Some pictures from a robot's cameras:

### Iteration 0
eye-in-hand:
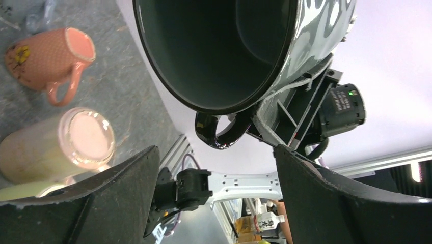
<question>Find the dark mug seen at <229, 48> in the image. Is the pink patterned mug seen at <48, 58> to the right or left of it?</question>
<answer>left</answer>
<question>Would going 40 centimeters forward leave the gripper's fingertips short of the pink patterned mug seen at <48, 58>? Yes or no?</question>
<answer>no</answer>
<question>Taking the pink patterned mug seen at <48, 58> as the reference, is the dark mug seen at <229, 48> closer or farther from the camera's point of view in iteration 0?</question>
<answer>closer</answer>

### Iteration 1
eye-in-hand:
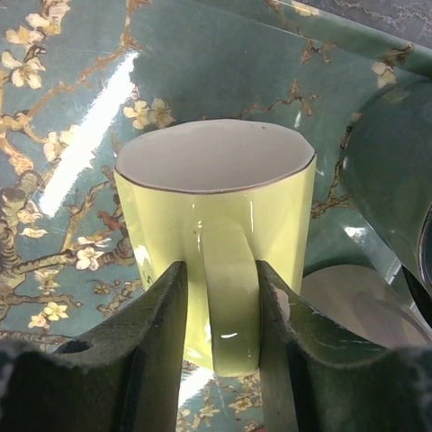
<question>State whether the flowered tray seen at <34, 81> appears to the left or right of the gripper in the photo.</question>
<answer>left</answer>
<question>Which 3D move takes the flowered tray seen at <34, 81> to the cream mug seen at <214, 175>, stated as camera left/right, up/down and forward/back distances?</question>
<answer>right 8.6 centimeters, down 4.9 centimeters, back 3.7 centimeters</answer>
